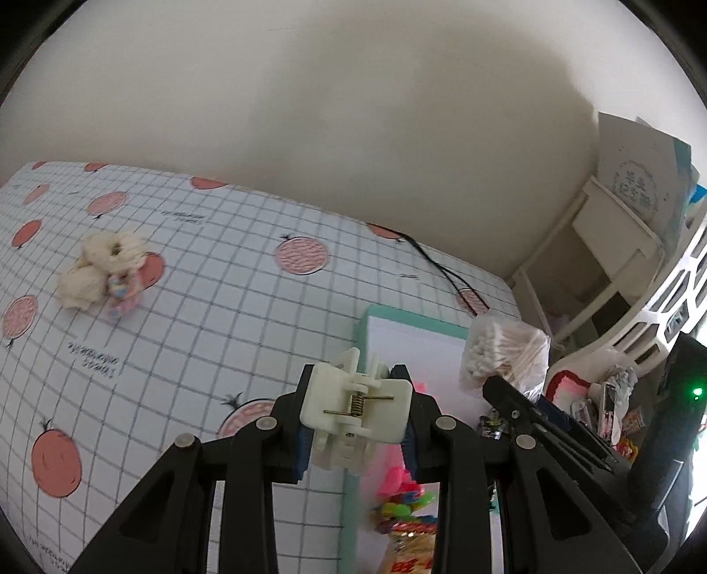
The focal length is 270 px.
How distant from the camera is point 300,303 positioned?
0.28 meters

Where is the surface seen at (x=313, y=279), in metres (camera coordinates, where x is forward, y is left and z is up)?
(0.301, 0.044, 0.027)

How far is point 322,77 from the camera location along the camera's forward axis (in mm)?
304

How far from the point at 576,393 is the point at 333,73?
2.182 ft

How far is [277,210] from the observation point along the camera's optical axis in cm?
35.8

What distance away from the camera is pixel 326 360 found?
24.5 cm

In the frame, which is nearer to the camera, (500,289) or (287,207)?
(287,207)

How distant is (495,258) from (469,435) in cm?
55.7

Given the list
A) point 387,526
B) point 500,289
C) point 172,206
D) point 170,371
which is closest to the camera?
point 387,526

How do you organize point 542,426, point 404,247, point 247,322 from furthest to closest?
point 404,247, point 247,322, point 542,426

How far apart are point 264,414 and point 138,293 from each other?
160mm

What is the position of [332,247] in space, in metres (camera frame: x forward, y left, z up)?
(0.347, 0.025, 0.074)

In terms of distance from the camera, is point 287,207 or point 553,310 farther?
point 553,310

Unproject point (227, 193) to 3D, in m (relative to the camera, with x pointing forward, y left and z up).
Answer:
(0.348, 0.184, 0.163)

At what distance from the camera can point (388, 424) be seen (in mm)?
83

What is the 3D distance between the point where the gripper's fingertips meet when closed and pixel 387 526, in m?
0.12

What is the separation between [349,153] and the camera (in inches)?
15.90

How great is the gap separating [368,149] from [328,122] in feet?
0.27

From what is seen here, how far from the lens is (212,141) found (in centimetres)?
37.7

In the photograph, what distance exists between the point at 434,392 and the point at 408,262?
0.20 m

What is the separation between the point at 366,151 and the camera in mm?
399

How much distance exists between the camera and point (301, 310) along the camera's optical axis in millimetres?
270

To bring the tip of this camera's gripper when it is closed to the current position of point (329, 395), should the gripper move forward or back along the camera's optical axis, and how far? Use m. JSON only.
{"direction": "back", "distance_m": 0.043}

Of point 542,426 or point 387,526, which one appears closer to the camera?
point 542,426

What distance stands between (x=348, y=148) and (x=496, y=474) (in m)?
0.46

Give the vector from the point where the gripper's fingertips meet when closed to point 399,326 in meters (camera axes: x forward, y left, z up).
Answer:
(0.152, -0.049, 0.011)

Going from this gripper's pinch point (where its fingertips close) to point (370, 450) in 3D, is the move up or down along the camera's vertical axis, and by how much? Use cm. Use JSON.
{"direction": "down", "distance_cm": 1.9}
